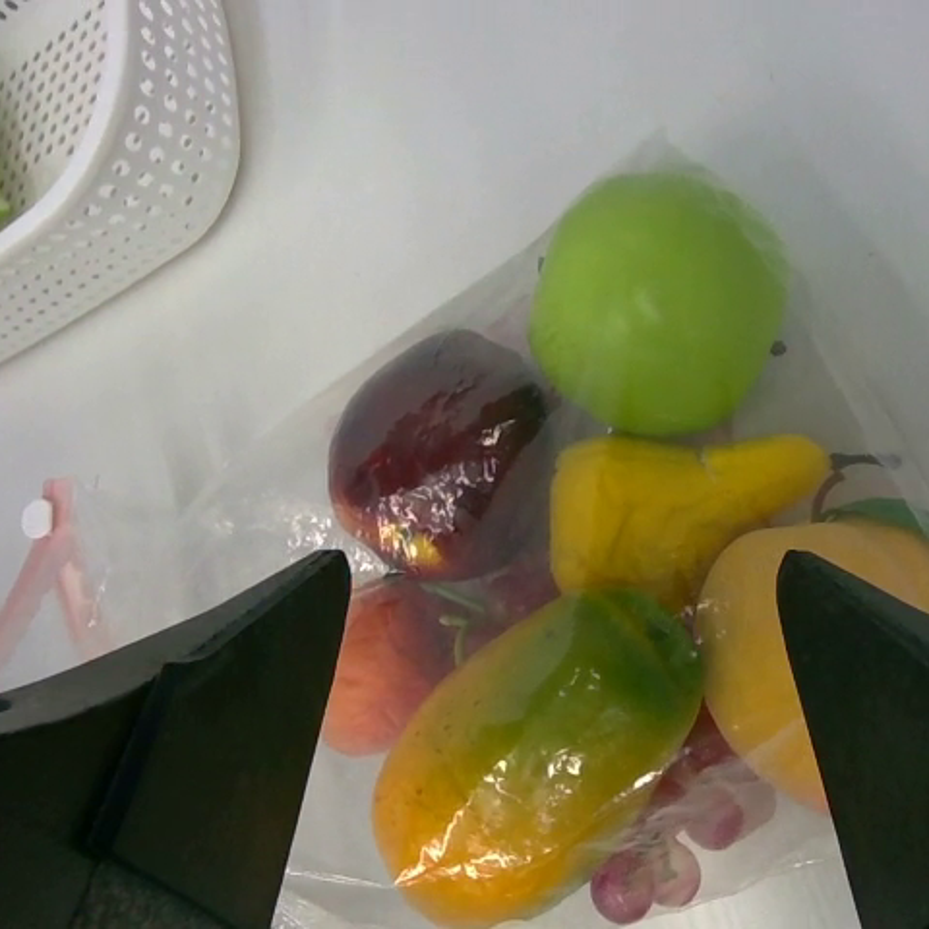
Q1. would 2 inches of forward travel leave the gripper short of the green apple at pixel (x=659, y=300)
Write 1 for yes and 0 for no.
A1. 1

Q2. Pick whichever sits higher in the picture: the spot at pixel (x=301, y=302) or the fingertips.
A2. the spot at pixel (x=301, y=302)

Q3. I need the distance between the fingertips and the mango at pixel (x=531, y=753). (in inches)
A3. roughly 2.3 inches

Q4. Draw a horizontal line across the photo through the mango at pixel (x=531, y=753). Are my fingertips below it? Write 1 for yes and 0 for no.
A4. 0

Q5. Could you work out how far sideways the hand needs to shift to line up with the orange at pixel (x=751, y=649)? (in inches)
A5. 1.8 inches right

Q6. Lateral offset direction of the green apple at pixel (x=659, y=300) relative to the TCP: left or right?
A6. right

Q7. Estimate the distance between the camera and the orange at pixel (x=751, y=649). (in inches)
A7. roughly 7.1 inches

